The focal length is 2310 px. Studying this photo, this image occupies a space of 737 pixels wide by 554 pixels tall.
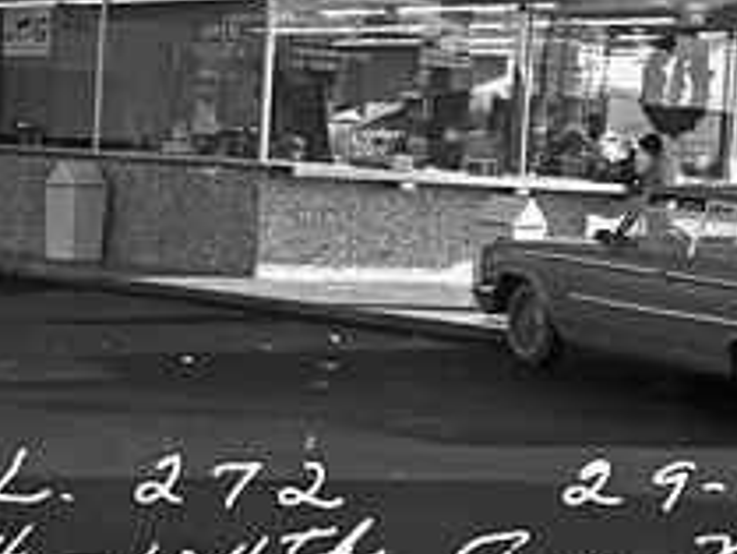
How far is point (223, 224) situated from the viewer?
73.2ft

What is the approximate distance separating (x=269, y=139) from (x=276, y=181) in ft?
1.42

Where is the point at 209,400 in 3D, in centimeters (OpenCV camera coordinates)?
(-89, 69, 1295)

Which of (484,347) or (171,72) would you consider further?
(171,72)

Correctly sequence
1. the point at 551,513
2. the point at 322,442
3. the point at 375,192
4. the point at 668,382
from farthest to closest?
the point at 375,192 > the point at 668,382 > the point at 322,442 > the point at 551,513

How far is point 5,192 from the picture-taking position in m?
25.0

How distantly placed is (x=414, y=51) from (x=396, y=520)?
14.1 m

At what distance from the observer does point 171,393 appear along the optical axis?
13203 millimetres

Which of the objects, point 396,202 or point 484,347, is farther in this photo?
point 396,202

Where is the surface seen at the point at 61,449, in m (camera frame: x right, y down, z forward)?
(-1.40, 0.79, 10.57)

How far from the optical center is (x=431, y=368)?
1550 centimetres

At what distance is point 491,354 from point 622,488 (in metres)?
6.19

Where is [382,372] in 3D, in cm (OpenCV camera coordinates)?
(9, 62, 1513)

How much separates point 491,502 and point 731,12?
15.7 m

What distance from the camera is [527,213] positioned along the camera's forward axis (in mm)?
20720

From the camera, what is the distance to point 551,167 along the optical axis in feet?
78.8

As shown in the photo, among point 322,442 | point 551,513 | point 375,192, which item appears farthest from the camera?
point 375,192

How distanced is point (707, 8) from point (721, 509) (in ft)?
50.2

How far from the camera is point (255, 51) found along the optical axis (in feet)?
73.3

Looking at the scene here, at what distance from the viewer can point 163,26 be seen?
23.3 m

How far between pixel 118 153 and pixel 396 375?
944 centimetres

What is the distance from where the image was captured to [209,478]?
10036 millimetres

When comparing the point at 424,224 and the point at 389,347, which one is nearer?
the point at 389,347
